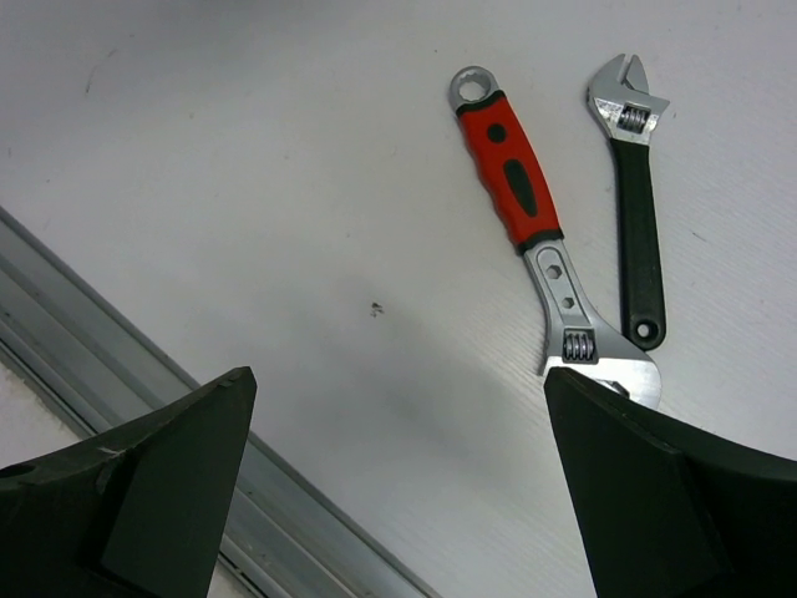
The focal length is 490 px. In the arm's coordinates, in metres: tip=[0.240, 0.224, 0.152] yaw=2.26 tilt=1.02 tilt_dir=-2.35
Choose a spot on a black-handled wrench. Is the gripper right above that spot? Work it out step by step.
Black-handled wrench: at (627, 111)
Spot straight below the gripper: (443, 384)
Error right in the picture ≈ 0.123 m
Error up in the picture ≈ 0.171 m
Picture right, in the arm's axes = (cos(yaw), sin(yaw)) = (cos(2.26), sin(2.26)) = (-0.636, 0.772)
Picture up, in the arm's axes = (-sin(yaw), cos(yaw)) = (-0.772, -0.636)
Move = error right × picture right + error up × picture up = 0.123 × (-0.636, 0.772) + 0.171 × (-0.772, -0.636) = (-0.210, -0.014) m
Target = tip + move = (0.240, 0.224) + (-0.210, -0.014) = (0.030, 0.210) m
Length of the move = √((-0.210)² + (-0.014)²) = 0.210 m
Lined up (within 0.02 m)? 0.210 ≥ 0.02, so no
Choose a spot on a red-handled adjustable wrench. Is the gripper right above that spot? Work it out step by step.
Red-handled adjustable wrench: at (582, 343)
Spot straight below the gripper: (443, 384)
Error right in the picture ≈ 0.084 m
Error up in the picture ≈ 0.024 m
Picture right, in the arm's axes = (cos(yaw), sin(yaw)) = (cos(2.26), sin(2.26)) = (-0.636, 0.772)
Picture up, in the arm's axes = (-sin(yaw), cos(yaw)) = (-0.772, -0.636)
Move = error right × picture right + error up × picture up = 0.084 × (-0.636, 0.772) + 0.024 × (-0.772, -0.636) = (-0.072, 0.050) m
Target = tip + move = (0.240, 0.224) + (-0.072, 0.050) = (0.168, 0.274) m
Length of the move = √((-0.072)² + 0.050²) = 0.088 m
Lined up (within 0.02 m)? 0.088 ≥ 0.02, so no
